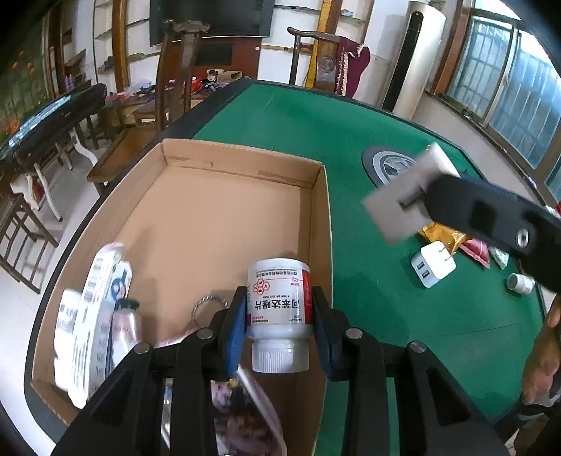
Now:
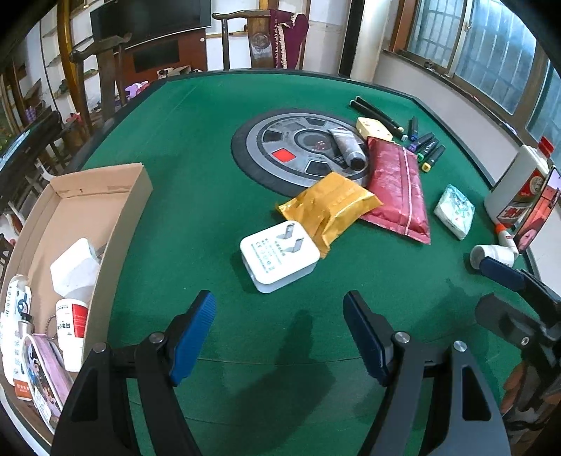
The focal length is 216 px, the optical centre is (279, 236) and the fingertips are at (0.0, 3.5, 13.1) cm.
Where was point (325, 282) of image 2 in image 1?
[451, 284]
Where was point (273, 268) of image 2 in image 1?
[437, 271]
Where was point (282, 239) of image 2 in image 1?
[439, 252]
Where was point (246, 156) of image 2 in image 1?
[380, 182]
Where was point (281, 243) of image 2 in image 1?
[441, 255]
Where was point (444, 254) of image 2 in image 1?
[493, 276]
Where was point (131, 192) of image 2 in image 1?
[324, 188]
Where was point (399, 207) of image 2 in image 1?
[476, 242]
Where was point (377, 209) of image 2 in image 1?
[465, 242]
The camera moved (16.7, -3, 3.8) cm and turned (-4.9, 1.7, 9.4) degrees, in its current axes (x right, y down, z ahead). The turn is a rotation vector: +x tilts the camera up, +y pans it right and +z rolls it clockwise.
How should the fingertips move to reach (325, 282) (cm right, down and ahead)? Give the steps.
Match in image 1: (451, 284)
Lens distortion: too large to triangulate
Depth by eye ~ 16.8 cm
Right of the camera ~ 3.7 cm
Down from the camera ~ 3.7 cm
Offset = (right, down, depth) - fingertips = (3.7, 3.7, 16.8) - (0.0, 3.5, 13.1) = (3.7, 0.2, 3.7) cm
Would closing now pinch that exact spot? no
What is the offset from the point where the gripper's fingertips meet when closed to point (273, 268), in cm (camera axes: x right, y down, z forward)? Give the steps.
Match in image 1: (437, 271)
Lens distortion: too large to triangulate
Depth by eye ~ 14.4 cm
Right of the camera = (x - centre x) * depth / focal length = (273 - 279) * 14.4 / 216 = -0.4 cm
Down from the camera = (y - centre y) * depth / focal length = (268 - 236) * 14.4 / 216 = 2.1 cm
Offset = (right, down, depth) - fingertips = (-0.4, 2.1, 14.4) - (0.0, 3.5, 13.1) = (-0.4, -1.4, 1.3) cm
Would closing now pinch that exact spot? no
